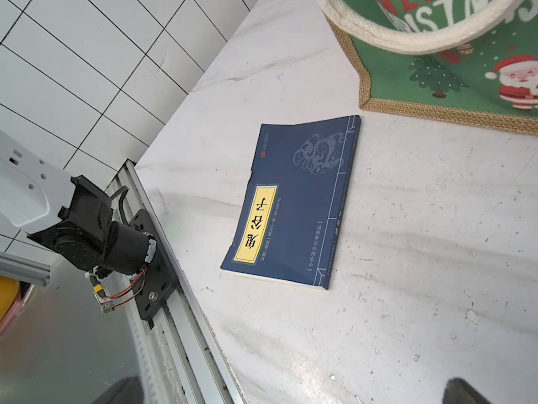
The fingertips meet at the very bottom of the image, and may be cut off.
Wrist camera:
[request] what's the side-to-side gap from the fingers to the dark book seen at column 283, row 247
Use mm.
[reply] 10 mm to the left
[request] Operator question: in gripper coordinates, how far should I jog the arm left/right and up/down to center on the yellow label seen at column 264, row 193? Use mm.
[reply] 34 mm to the left / 52 mm down
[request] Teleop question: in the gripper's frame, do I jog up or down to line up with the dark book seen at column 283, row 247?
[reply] down
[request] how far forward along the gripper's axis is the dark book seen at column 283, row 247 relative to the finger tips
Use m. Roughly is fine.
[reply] 0.22 m
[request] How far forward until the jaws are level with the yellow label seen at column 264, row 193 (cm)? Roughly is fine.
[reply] 28 cm
